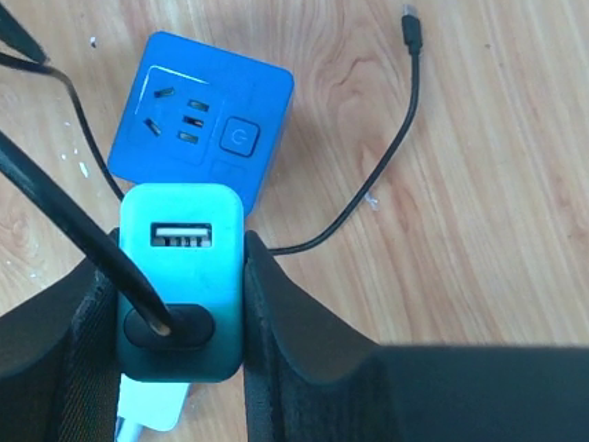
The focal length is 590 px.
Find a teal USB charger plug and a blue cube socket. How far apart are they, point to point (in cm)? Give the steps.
Teal USB charger plug: pixel (179, 234), depth ≈ 11.9 cm
Blue cube socket: pixel (200, 127), depth ≈ 22.5 cm
Offset in the image plane ≈ 2.8 cm
Depth offset = 22.5 - 11.9 = 10.6 cm
Total distance = sqrt(offset in the image plane^2 + depth offset^2) = sqrt(2.8^2 + 10.6^2) = 11.0 cm
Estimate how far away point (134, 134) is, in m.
0.228
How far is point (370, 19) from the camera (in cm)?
29.9
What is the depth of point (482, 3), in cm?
29.0
